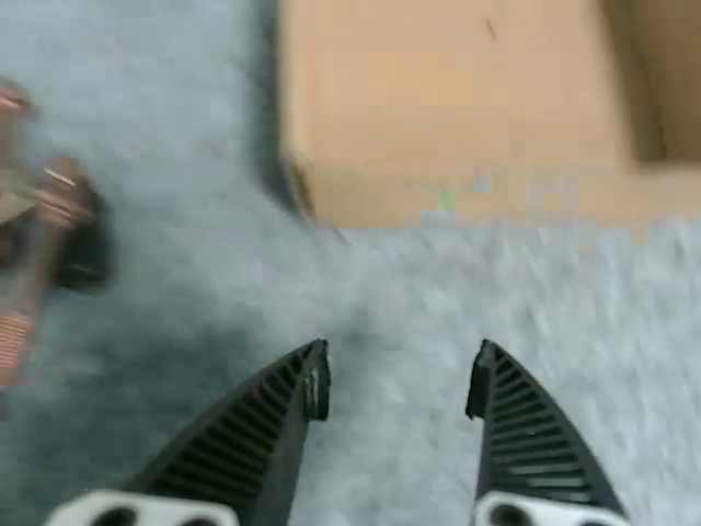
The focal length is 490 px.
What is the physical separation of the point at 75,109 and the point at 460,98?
161 millimetres

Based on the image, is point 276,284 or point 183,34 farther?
point 183,34

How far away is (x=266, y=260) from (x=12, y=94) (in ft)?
0.403

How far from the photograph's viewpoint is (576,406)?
16.7 cm

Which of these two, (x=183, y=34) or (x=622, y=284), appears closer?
(x=622, y=284)

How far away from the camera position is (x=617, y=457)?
162 mm

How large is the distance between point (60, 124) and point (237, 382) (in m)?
0.132

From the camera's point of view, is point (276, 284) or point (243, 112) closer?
point (276, 284)

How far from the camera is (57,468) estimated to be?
0.160 metres

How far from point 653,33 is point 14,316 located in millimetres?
279

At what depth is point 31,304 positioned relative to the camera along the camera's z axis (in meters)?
0.178

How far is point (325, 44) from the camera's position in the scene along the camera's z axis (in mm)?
219

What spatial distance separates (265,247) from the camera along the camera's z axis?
7.30 inches

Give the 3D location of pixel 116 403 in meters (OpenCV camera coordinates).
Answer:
(-0.083, 0.047, 0.166)

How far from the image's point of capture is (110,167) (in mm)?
197

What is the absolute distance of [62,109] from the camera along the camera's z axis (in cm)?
20.7

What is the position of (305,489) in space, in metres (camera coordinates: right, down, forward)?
(-0.018, 0.072, 0.158)

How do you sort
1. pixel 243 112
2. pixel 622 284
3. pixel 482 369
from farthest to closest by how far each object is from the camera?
pixel 243 112
pixel 622 284
pixel 482 369

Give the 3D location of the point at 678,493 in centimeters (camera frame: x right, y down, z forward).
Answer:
(10.1, 7.4, 15.8)

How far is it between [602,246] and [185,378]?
0.522 ft

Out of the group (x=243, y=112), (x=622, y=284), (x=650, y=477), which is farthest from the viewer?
(x=243, y=112)

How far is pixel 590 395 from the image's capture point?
168mm
